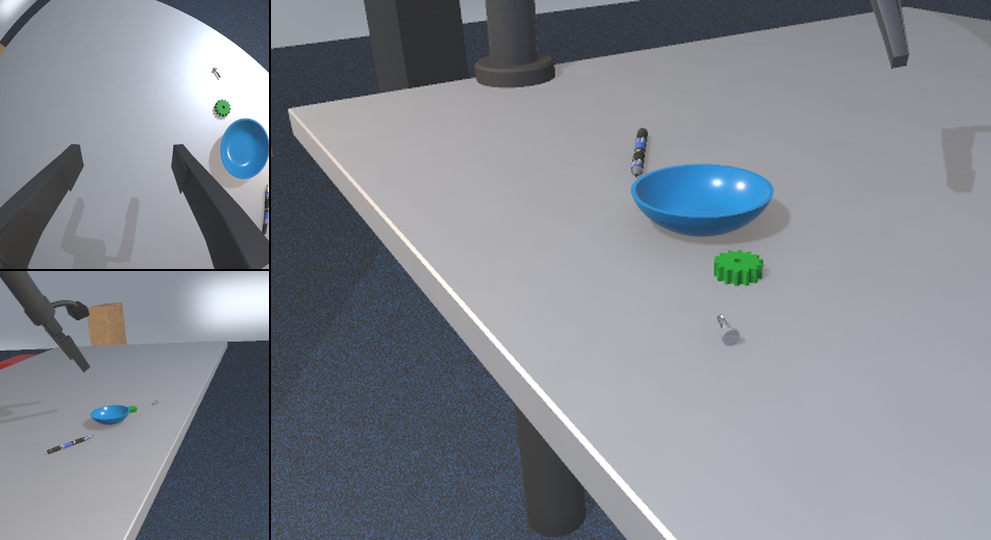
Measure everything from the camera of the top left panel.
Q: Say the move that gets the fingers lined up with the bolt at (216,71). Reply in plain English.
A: 16 cm to the right and 8 cm up in the tool frame.
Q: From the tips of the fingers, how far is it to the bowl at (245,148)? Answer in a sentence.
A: The bowl at (245,148) is 21 cm away.
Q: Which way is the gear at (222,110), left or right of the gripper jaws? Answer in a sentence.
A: It's right for the gear at (222,110).
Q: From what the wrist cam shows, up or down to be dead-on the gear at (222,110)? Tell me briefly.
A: Direction: up.
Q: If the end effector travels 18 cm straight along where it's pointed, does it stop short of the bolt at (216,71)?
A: Nope
